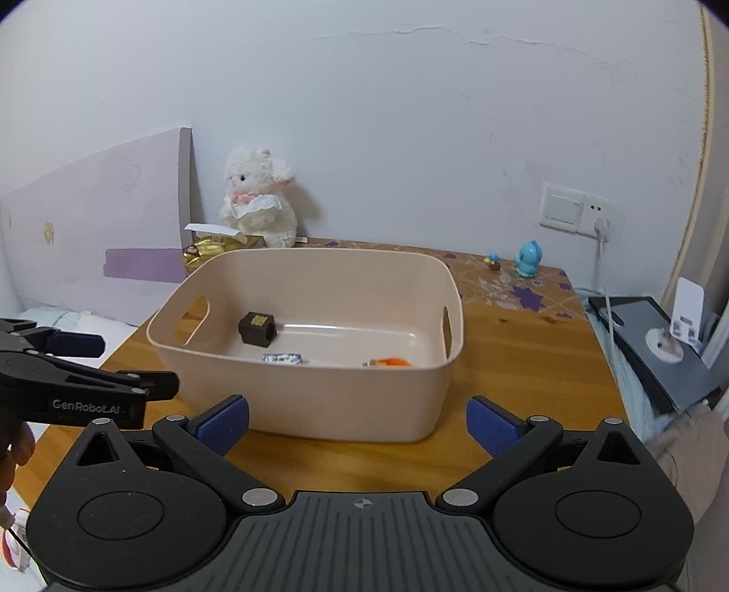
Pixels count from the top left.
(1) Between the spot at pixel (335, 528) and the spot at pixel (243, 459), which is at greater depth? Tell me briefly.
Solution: It would be the spot at pixel (243, 459).
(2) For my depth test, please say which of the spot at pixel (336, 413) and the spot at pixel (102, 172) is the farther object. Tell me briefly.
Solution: The spot at pixel (102, 172) is the more distant one.
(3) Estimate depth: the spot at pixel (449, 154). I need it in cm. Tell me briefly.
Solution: 58.9cm.
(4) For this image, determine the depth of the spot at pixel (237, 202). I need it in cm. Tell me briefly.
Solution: I'd say 61.8cm.
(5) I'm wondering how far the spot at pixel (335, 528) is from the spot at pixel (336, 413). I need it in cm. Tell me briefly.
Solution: roughly 24.0cm
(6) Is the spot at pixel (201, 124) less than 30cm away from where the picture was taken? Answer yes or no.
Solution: no
